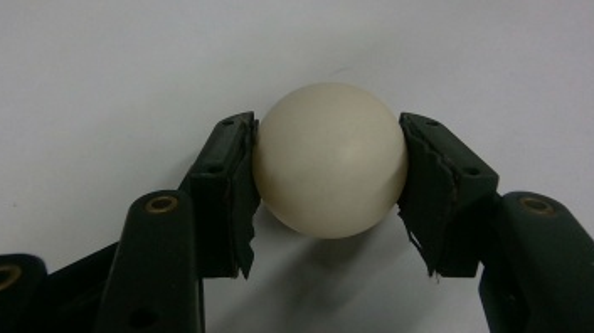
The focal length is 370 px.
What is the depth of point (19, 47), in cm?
14.4
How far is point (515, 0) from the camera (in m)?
0.15
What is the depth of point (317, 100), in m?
0.08
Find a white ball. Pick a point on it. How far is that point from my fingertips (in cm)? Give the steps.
Where the fingertips would meet: at (323, 156), depth ≈ 11.4 cm
White ball: at (330, 147), depth ≈ 7.0 cm
Forward = object depth - fingertip depth = 7.0 - 11.4 = -4.4 cm
Right of the fingertips ≈ -0.2 cm
Down from the fingertips ≈ -0.5 cm
Distance = √(forward² + right² + down²) = √((-4.4)² + (-0.2)² + (-0.5)²) = 4.4 cm
